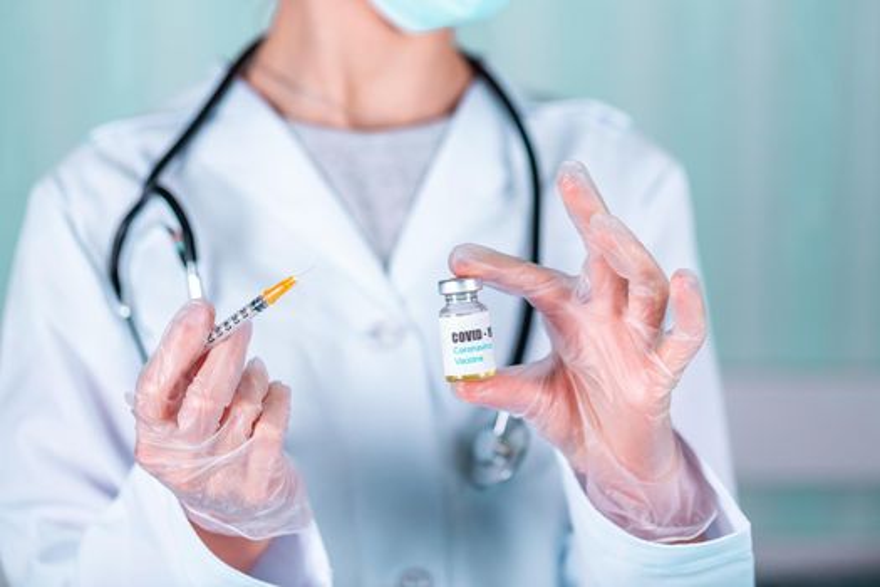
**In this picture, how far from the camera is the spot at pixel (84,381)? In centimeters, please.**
About 87.0 centimetres

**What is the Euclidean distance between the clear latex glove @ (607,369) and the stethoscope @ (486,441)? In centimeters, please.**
About 10.3 centimetres

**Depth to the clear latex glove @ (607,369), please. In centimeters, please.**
About 76.7 centimetres

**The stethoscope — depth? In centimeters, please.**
About 85.0 centimetres

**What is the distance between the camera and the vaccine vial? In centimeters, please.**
About 73.7 centimetres

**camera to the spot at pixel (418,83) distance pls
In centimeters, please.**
About 94.5 centimetres

